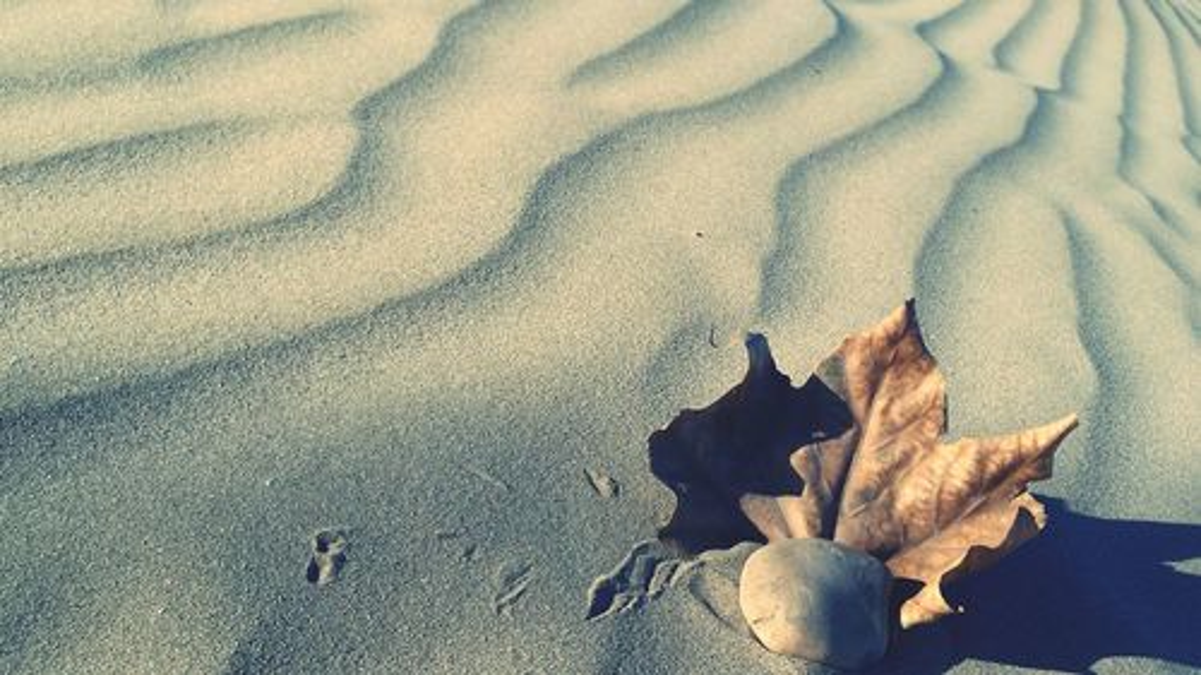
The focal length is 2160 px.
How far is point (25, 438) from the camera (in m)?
0.74
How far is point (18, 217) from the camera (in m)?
0.86
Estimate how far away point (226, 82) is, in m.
1.00
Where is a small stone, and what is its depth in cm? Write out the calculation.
Position in the image: (817, 601)
Edges: (743, 572), (887, 630)
Size in pixels = √((887 − 743)² + (630 − 572)²) = 155 px
Physical size ≈ 5.2 cm
Distance = focal length × physical size ÷ size in pixels = 2160 × 5.2 ÷ 155 = 72.5 cm
